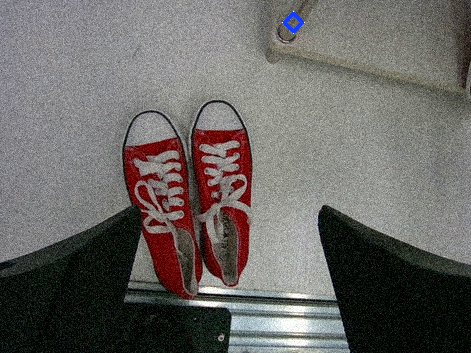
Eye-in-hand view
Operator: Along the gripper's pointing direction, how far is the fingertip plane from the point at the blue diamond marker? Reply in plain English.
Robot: The point at the blue diamond marker is 0.294 m ahead.
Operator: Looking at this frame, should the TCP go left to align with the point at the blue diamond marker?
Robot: No.
